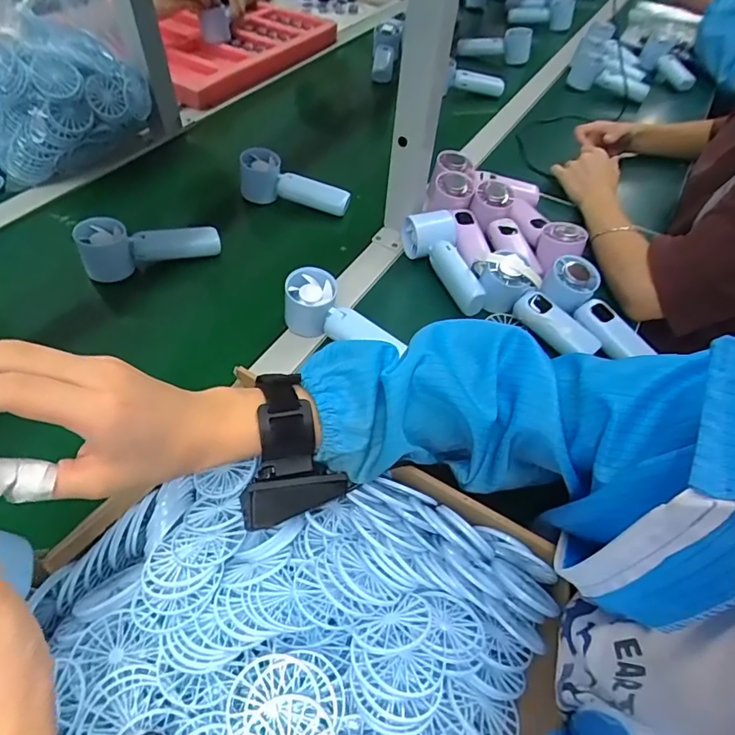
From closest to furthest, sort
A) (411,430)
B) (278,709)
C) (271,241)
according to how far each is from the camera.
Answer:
(278,709) → (411,430) → (271,241)

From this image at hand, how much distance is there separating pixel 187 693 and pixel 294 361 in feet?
1.055

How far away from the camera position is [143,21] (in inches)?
25.00

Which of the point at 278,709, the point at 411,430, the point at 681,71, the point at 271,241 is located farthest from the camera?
the point at 681,71

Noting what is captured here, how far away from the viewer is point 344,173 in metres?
1.288

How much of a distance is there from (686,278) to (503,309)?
0.192 metres

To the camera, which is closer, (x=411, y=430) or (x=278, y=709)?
(x=278, y=709)

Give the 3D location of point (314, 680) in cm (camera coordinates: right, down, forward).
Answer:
(-3.0, 17.9, 27.8)

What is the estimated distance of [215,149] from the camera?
48.29 inches

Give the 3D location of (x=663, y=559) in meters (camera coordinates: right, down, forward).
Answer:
(0.119, 0.077, 0.195)

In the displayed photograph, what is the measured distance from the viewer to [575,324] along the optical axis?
0.529 metres

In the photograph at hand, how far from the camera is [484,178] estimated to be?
68.1 cm

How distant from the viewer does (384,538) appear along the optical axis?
341 mm

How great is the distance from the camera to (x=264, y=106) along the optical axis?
1154mm

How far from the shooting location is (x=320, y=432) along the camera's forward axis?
32.7cm

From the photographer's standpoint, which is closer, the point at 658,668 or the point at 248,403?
the point at 658,668

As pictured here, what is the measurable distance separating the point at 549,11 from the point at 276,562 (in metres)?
1.578

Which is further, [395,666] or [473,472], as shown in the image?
[473,472]

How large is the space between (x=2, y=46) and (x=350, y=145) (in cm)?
76.5

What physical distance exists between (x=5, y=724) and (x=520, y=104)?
3.736ft

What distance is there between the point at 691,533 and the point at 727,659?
0.052 meters

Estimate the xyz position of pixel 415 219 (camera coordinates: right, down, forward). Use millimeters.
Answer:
(60, -186, 611)

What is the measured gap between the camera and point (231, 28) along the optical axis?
0.952 metres
